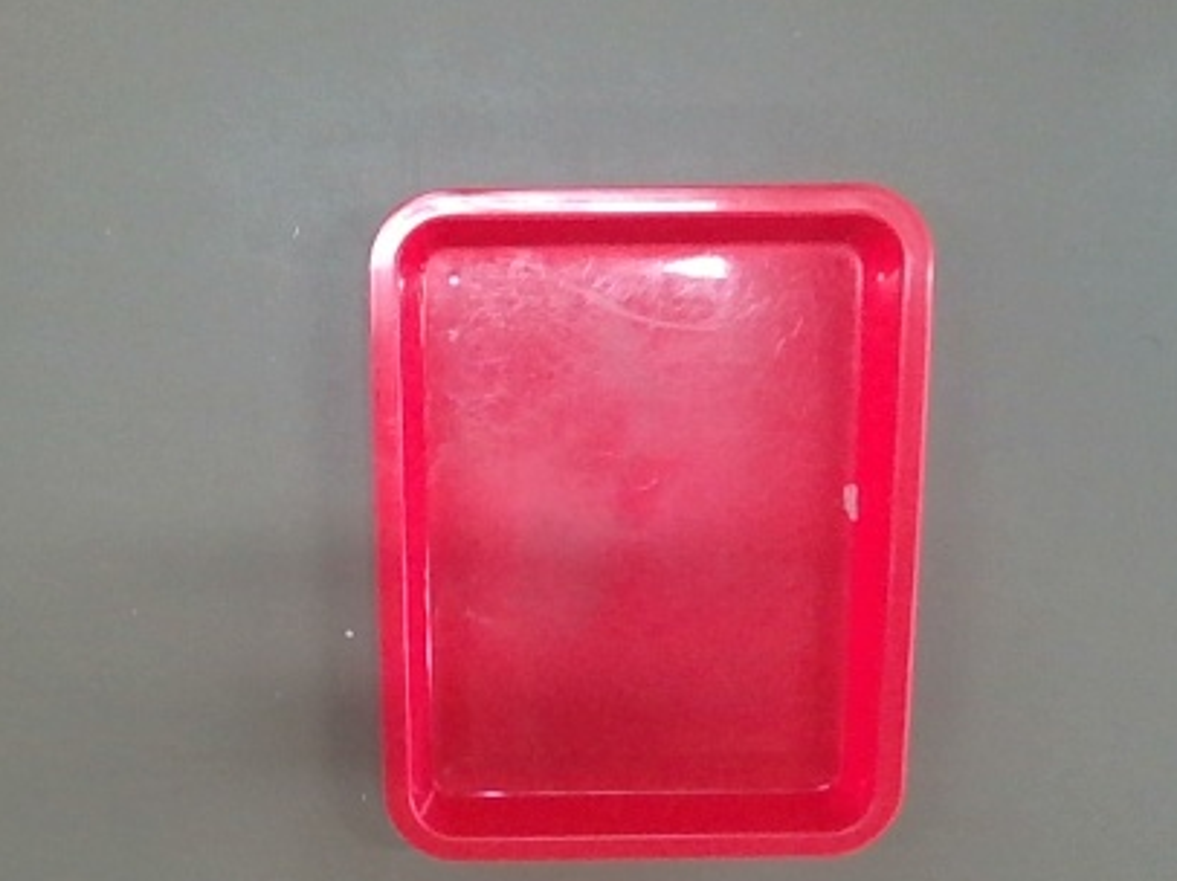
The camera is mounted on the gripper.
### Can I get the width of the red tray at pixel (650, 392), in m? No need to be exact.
About 0.26 metres.

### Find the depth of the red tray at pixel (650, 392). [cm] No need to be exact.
56 centimetres or so.

